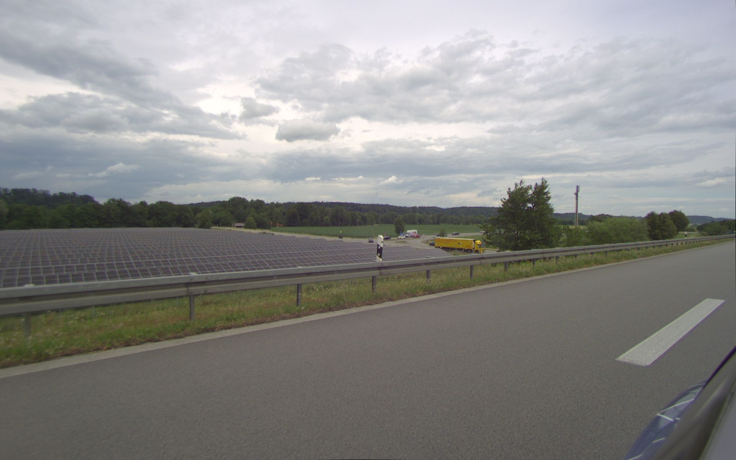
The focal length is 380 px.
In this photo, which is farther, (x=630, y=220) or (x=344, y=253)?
(x=344, y=253)

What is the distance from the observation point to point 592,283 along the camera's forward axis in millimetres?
10027

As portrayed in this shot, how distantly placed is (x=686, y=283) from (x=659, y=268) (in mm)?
4090

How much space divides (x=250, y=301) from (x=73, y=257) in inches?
1391

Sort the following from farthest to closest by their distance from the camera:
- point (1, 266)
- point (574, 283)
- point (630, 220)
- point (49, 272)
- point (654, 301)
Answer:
point (1, 266)
point (49, 272)
point (630, 220)
point (574, 283)
point (654, 301)

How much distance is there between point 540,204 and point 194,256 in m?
54.6

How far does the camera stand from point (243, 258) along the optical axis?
66.7 metres

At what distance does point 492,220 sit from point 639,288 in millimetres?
18690

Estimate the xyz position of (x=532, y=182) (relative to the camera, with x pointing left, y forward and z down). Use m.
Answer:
(-11.83, 26.56, -2.88)

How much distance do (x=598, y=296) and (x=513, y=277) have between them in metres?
2.96

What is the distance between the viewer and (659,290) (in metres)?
9.10

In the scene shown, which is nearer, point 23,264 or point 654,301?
point 654,301

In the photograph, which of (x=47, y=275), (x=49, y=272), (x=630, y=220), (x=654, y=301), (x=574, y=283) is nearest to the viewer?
(x=654, y=301)

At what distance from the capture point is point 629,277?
11.4 meters

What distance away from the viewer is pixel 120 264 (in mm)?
55206

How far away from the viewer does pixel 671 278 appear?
11282mm

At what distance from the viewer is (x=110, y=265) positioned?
54.4 meters

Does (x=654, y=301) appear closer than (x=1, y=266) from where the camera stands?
Yes

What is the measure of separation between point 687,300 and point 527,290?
9.71 ft

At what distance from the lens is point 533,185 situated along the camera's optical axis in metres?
28.3

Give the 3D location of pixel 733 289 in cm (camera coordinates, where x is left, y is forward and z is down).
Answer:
(-898, 921, 149)

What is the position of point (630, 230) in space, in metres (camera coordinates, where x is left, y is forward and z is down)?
(-25.63, 36.51, 0.47)

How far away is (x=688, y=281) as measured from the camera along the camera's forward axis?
10527mm
